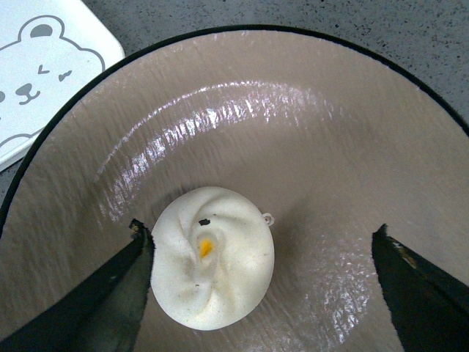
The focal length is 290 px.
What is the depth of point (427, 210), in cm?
13.6
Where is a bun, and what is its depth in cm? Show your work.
Location: (213, 268)
Endpoints: (210, 330), (215, 187)
Size in the image = √((215 - 210)² + (330 - 187)²) = 143 px
Actual size ≈ 6.0 cm
Distance from the camera = focal length · actual size / size in the image = 290 · 6.0 / 143 = 12.2 cm
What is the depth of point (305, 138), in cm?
16.0
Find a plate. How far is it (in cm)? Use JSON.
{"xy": [292, 131], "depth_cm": 16.1}
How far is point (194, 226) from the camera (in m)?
0.124
